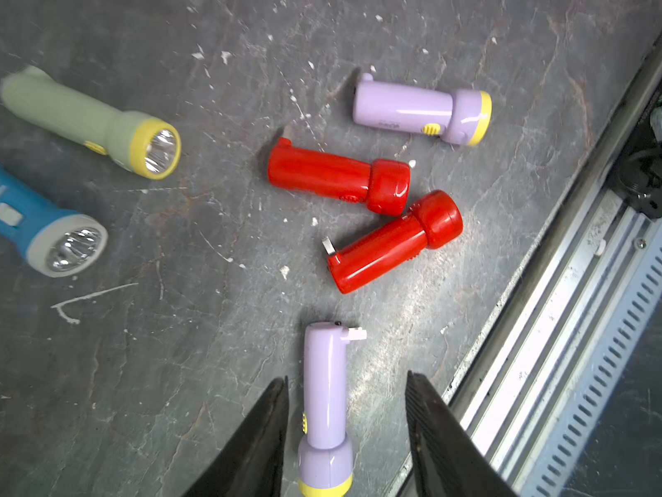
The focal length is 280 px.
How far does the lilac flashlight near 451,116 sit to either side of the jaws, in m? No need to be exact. Looks like 0.09 m right.
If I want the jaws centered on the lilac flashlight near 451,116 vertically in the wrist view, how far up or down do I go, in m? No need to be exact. Just 0.07 m up.
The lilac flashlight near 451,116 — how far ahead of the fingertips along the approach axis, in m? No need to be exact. 0.20 m forward.
